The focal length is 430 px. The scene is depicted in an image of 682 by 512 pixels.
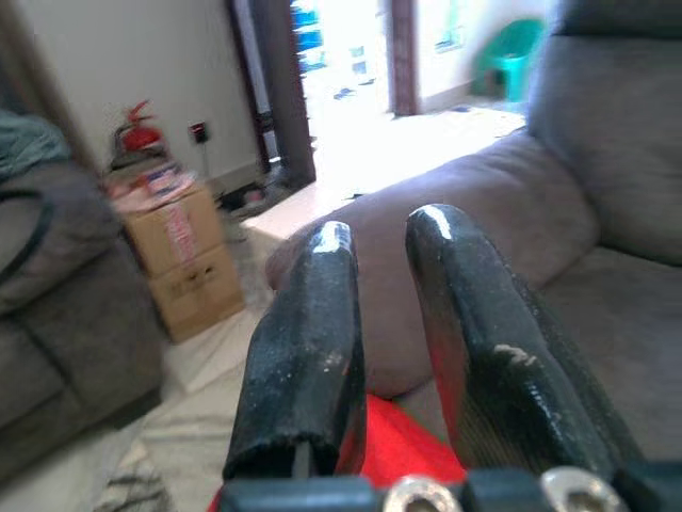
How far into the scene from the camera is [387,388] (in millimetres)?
529

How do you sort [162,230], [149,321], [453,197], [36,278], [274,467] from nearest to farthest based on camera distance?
[274,467], [453,197], [36,278], [149,321], [162,230]

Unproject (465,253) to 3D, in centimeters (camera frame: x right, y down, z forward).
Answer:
(2.1, 0.1, 7.2)

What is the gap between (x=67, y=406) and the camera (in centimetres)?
92.3

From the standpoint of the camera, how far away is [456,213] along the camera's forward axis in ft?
0.283

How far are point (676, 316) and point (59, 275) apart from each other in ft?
3.321

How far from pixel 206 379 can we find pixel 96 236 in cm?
51.0

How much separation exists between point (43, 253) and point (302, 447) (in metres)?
0.908

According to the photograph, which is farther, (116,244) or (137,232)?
(137,232)

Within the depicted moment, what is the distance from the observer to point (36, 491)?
0.950 metres

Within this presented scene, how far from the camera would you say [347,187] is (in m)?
1.208

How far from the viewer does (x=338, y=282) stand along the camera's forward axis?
2.68 inches

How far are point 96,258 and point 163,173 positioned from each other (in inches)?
13.46

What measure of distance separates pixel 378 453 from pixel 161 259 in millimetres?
891

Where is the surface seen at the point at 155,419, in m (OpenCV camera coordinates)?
(-0.458, 0.427, 1.069)

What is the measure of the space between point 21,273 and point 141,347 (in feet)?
0.963

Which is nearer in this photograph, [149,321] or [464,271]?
[464,271]

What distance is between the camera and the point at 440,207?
0.089m

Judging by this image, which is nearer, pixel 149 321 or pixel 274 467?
pixel 274 467

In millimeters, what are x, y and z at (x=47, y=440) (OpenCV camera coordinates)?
(-626, 412, 923)

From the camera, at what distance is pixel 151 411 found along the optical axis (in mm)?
1090

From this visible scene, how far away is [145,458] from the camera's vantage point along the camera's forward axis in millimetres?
985

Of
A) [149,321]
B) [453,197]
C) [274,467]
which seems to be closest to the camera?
[274,467]
